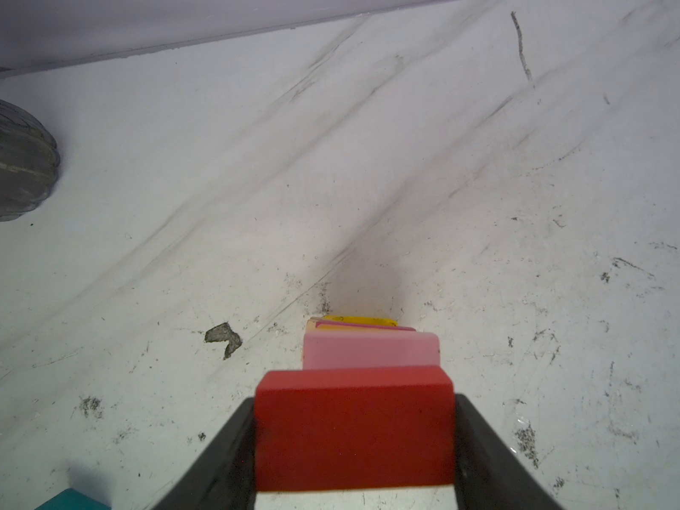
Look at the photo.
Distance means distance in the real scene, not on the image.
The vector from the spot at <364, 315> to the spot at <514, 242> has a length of 14.1cm.
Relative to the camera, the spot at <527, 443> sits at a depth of 21.9cm.
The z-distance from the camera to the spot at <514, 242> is 24.0cm.
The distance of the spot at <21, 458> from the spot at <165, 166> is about 25.4cm.
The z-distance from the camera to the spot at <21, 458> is 25.1cm.
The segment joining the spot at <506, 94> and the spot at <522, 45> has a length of 5.2cm.
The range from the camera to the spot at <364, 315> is 24.2cm.
